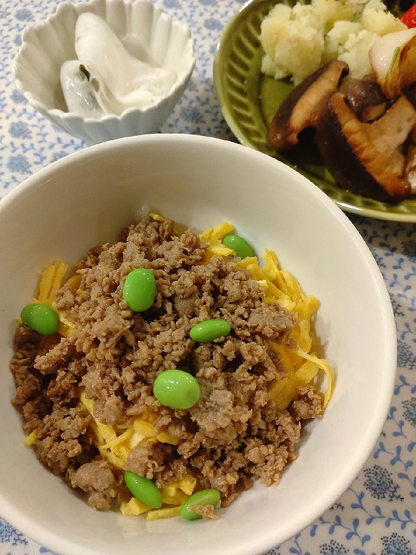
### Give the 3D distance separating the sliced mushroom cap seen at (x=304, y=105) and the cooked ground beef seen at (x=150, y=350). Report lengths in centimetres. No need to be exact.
Around 13 cm.

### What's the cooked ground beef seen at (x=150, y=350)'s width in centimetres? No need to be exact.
Around 9 cm.

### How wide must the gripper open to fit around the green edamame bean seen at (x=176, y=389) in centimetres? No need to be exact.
Around 1 cm.

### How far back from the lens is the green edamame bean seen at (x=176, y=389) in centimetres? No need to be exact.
Around 16 cm.

